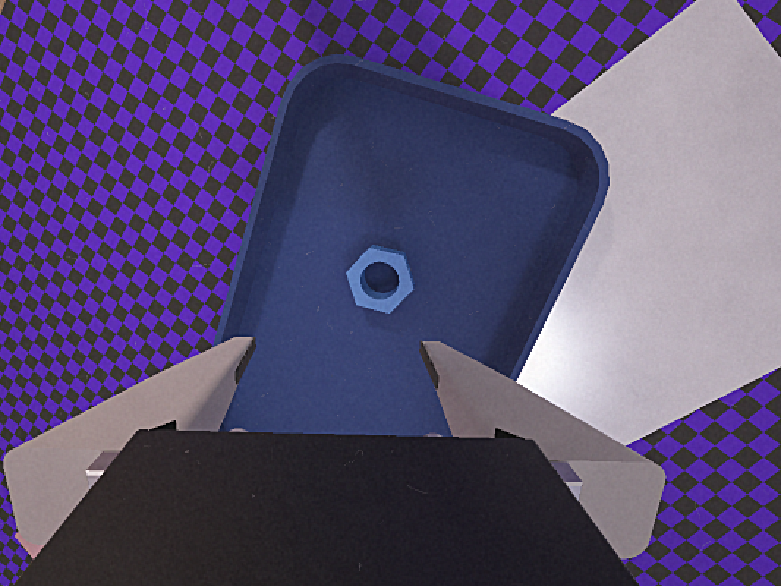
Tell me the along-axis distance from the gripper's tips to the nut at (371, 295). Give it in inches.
4.2 inches

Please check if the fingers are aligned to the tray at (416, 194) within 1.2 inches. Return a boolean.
False

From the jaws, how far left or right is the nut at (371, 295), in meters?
0.021 meters to the right

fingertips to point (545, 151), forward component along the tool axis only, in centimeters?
10.8 centimeters

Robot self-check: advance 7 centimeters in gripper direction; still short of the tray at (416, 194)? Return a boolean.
True

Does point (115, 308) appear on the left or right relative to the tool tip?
Left

